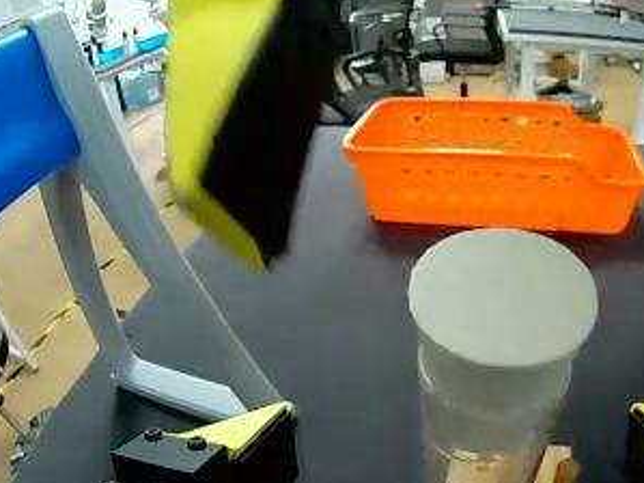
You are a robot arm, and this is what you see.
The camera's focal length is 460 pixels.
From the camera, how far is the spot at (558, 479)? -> approx. 6.2 in
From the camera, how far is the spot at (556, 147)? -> approx. 18.7 in
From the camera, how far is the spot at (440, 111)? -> approx. 20.1 in
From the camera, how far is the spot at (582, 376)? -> approx. 10.6 in
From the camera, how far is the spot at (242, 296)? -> approx. 16.6 in
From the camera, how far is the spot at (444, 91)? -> approx. 118.6 in
